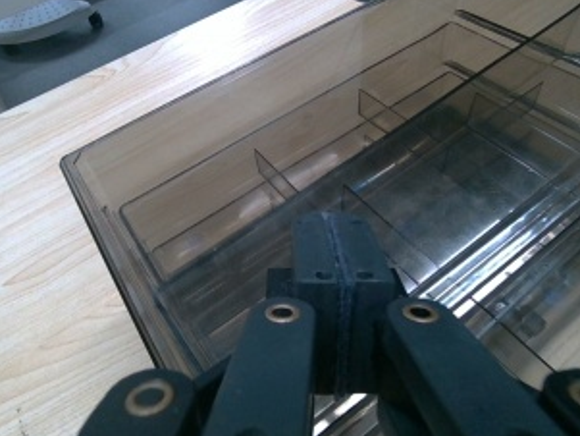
Input: Quick one: depth of the surface at (85, 404) (millimeters)?
Output: ~250 millimeters.
Input: Could you estimate how far the surface at (309, 14) is from the camera (millimeters)?
Output: ~411 millimeters.
Input: For this image, determine the depth of the surface at (27, 402). Measure in millimeters.
Output: ~265 millimeters.
Input: Who's closer to the camera, the surface at (349, 288) or the surface at (14, 218)?
Output: The surface at (349, 288).
Input: Tell me how far into the scene the surface at (342, 286) sits, measured from the camera. Measure in millimeters.
Output: ~84 millimeters.
Input: depth of the surface at (442, 340)
Measure in millimeters.
Output: ~67 millimeters.
